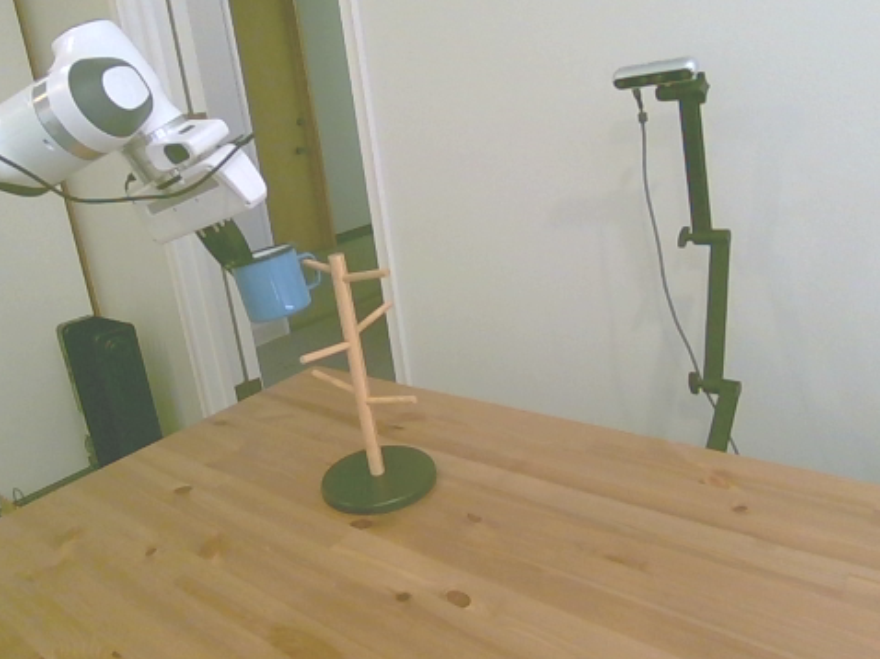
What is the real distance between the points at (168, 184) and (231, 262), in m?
0.122
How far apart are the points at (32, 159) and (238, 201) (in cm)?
20.9
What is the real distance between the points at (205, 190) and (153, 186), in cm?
8.1
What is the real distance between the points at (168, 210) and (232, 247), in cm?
9.1
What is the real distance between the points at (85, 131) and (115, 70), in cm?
7.3
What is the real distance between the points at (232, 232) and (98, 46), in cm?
25.0
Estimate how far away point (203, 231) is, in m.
0.895
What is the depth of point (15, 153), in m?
0.734
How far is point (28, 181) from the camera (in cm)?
75.9
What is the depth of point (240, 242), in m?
0.902
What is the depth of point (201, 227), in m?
0.893
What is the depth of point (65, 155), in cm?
73.9
